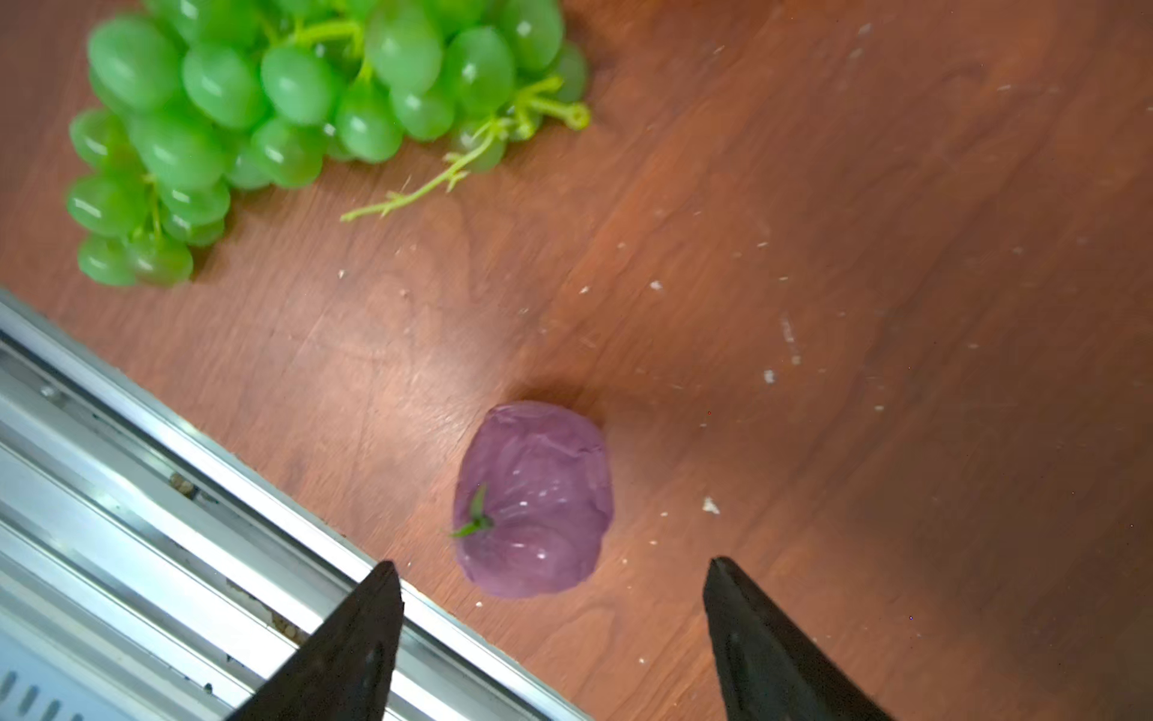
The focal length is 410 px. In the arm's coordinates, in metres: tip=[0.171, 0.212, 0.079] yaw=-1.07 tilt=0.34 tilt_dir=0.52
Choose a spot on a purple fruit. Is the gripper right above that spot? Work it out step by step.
Purple fruit: at (533, 499)
Where the gripper would land: (549, 530)
Error right in the picture ≈ -0.005 m
Error up in the picture ≈ 0.008 m
Picture right, in the arm's axes = (cos(yaw), sin(yaw)) = (cos(-1.07), sin(-1.07)) = (0.480, -0.877)
Picture up, in the arm's axes = (-sin(yaw), cos(yaw)) = (0.877, 0.480)
Move = error right × picture right + error up × picture up = -0.005 × (0.480, -0.877) + 0.008 × (0.877, 0.480) = (0.005, 0.008) m
Goal = tip + move = (0.171, 0.212) + (0.005, 0.008) = (0.176, 0.220) m
Distance to move = √(0.005² + 0.008²) = 0.009 m
Lined up (within 0.02 m)? 0.009 < 0.02, so yes
